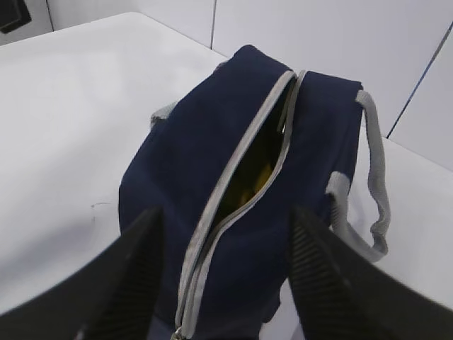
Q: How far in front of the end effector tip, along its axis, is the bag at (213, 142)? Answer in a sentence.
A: To be level with the bag at (213, 142), the gripper must still advance 107 millimeters.
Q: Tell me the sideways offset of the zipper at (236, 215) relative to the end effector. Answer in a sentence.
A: The side-to-side move that centers the gripper on the zipper at (236, 215) is 8 millimeters to the right.
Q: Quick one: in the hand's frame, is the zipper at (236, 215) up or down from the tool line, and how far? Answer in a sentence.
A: The up/down move of the end effector in its own frame that lines it up with the zipper at (236, 215) is 44 millimeters down.
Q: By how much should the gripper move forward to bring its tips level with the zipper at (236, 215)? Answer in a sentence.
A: Depth-wise, along the approach, the zipper at (236, 215) lies in front of the fingers by 74 millimeters.
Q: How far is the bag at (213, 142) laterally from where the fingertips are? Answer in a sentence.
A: In the left-right direction, the bag at (213, 142) is displaced from the claw by 5 millimeters to the left.
